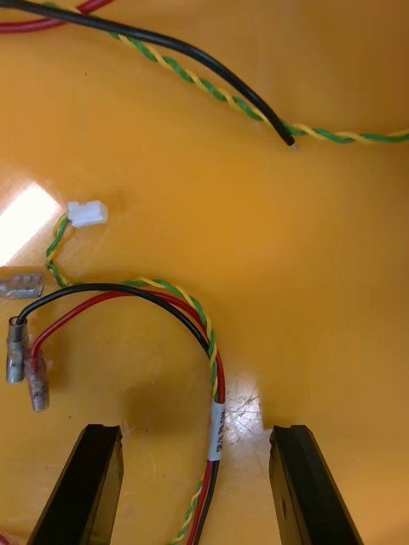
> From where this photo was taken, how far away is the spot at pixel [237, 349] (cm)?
About 9.9 cm
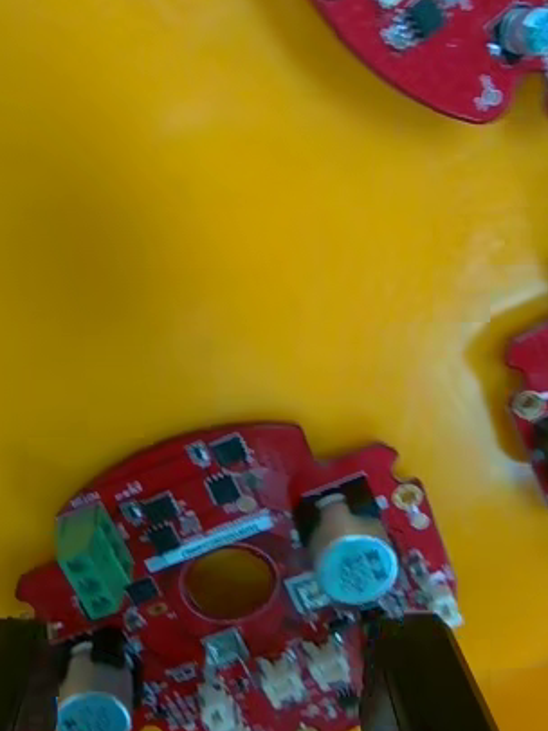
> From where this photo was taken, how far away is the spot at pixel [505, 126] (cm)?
About 12.0 cm
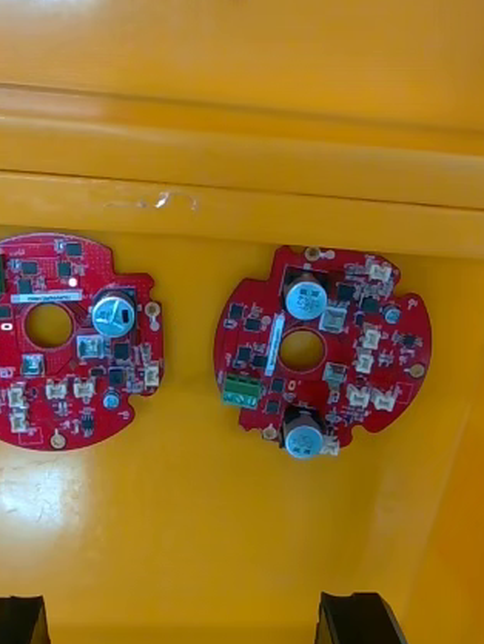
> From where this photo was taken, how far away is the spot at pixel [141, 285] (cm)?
About 24.2 cm
